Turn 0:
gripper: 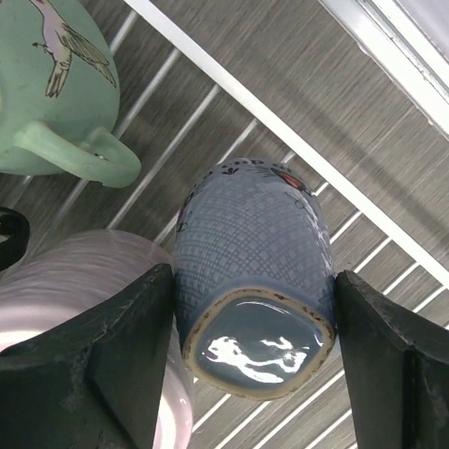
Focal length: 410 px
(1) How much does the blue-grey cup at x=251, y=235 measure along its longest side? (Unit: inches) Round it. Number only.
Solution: 4
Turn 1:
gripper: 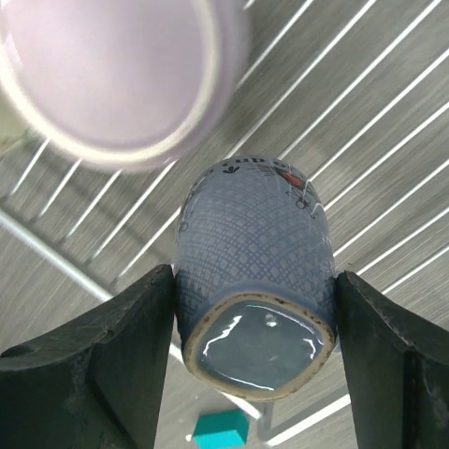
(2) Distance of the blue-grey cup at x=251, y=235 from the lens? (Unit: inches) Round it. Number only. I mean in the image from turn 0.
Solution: 5
